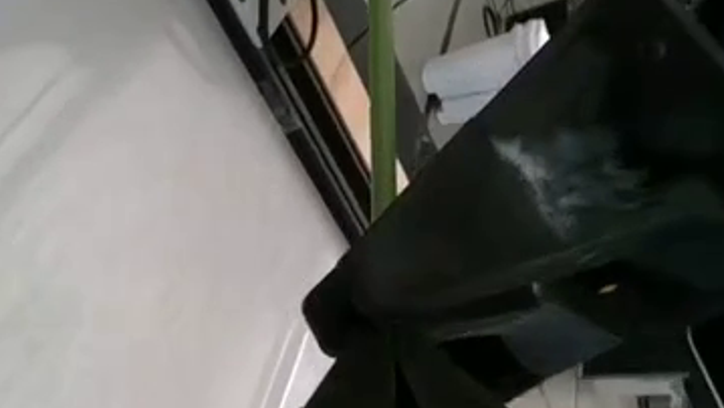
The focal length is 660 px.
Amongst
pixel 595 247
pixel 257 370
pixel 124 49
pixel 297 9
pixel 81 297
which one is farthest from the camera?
pixel 297 9

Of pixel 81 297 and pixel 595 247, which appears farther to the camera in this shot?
pixel 81 297

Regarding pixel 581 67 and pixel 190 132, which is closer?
pixel 581 67

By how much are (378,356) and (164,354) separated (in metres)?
0.349

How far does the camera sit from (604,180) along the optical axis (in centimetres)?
12.3

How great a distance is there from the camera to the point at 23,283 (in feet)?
1.066

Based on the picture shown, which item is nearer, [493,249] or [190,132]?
[493,249]

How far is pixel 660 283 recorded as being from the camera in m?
0.124

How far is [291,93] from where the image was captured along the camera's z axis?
57.5 cm

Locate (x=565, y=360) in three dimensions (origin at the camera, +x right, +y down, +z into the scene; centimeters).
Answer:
(4.2, 3.3, 13.6)

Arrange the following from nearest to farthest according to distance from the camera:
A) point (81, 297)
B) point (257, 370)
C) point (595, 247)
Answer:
point (595, 247)
point (81, 297)
point (257, 370)

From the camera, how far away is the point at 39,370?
324 mm

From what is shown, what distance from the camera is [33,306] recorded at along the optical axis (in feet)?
1.074

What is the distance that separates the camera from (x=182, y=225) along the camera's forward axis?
0.442 metres

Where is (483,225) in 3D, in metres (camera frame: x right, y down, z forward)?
(0.023, 0.004, 0.124)

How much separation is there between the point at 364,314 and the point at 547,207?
0.131ft

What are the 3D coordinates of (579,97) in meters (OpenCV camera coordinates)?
(0.041, -0.020, 0.126)

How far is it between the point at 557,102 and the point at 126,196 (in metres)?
0.330

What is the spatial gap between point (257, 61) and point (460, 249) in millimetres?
449

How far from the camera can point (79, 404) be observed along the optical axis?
0.342 m

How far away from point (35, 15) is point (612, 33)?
33.8cm

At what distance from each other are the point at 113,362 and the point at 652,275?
1.073 feet

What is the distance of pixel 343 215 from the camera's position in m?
0.641
